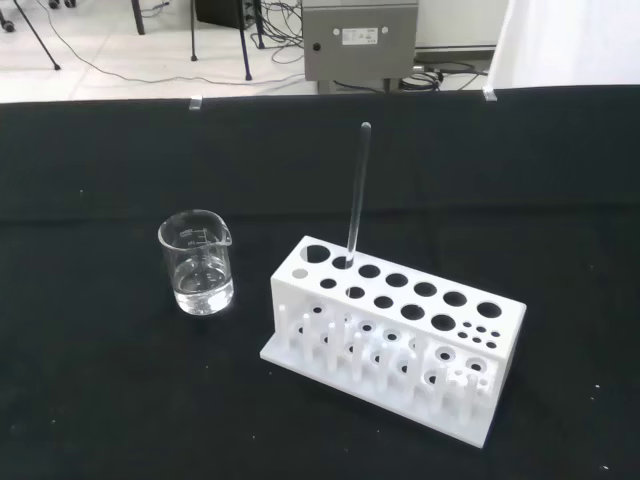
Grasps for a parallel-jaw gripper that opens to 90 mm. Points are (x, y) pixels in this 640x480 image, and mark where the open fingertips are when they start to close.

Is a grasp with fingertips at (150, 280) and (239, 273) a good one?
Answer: No

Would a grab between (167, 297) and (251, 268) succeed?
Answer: No

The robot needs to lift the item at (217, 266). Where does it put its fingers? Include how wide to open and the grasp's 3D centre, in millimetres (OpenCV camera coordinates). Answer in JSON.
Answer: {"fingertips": [[153, 258], [239, 241]], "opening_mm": 90, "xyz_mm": [-133, 10, 647]}

